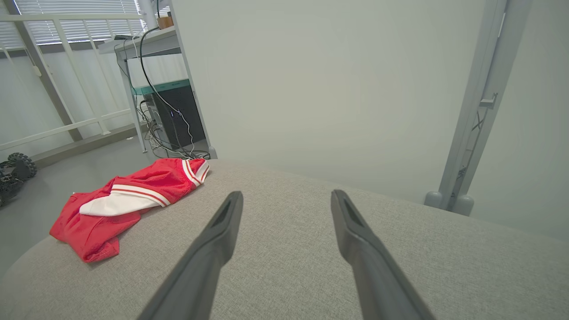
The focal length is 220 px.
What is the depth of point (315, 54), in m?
0.620
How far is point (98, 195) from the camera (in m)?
0.420
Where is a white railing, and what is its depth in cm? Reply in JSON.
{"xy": [50, 132], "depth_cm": 193.9}
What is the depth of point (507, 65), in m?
0.415
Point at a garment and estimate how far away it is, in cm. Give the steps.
Position in the image: (101, 211)
Endpoints: (70, 245), (174, 158)
Apparent span = sqrt((174 - 70)^2 + (245 - 158)^2) = 136 px
True span ≈ 24.3 cm
Distance from the camera = focal length * true span / apparent span = 220 * 24.3 / 136 = 39.3 cm
